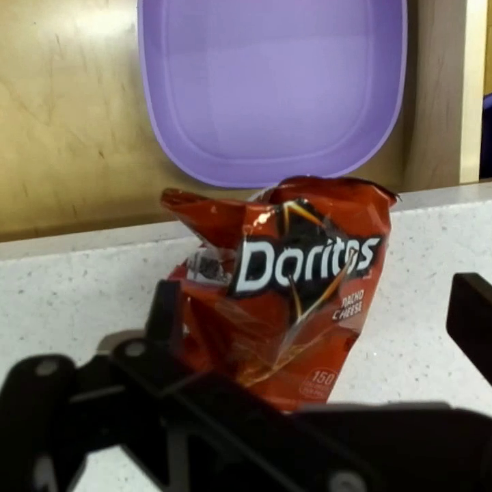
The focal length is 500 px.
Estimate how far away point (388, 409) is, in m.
0.098
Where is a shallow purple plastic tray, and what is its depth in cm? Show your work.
Location: (274, 72)
Endpoints: (145, 93), (402, 93)
Span in the image = 402 - 145 = 257 px
Physical span ≈ 18.2 cm
Distance = focal length * physical span / span in the image = 500 * 18.2 / 257 = 35.4 cm
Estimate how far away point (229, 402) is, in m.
0.091
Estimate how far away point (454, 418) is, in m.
0.095
